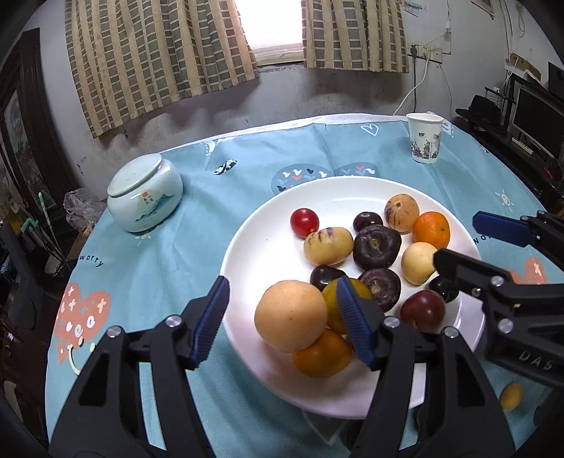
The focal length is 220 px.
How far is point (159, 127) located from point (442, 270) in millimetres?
1128

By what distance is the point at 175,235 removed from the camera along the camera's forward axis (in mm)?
271

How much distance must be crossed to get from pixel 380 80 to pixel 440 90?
39.0 cm

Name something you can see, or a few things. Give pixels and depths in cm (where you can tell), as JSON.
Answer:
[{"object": "white plate", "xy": [247, 247], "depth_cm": 21.5}, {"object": "pale yellow fruit", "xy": [418, 262], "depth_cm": 15.7}, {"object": "lidded pale green jar", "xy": [145, 194], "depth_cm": 25.7}, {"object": "small orange fruit", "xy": [511, 396]}, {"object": "large peach-coloured fruit", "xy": [291, 315], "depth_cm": 11.1}, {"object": "paper cup", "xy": [425, 137], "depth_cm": 28.8}]

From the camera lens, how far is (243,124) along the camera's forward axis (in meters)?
0.910

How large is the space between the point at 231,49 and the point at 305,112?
1.436ft

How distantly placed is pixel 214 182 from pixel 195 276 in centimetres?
17.9

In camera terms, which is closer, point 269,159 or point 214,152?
point 269,159

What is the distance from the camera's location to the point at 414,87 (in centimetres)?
75.2

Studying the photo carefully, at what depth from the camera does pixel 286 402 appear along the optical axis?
12.5 centimetres

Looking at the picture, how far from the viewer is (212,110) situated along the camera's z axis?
845 millimetres

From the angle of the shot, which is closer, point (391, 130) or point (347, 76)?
point (391, 130)

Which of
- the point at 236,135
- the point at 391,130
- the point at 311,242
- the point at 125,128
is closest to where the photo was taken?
the point at 311,242

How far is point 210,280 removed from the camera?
21.7cm

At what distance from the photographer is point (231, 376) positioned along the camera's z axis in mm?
142

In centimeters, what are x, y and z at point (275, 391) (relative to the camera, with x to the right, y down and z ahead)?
(-0.4, 10.9, 10.9)

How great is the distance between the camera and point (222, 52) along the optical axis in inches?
23.19

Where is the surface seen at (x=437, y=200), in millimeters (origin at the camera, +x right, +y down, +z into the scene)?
(222, -33, 250)
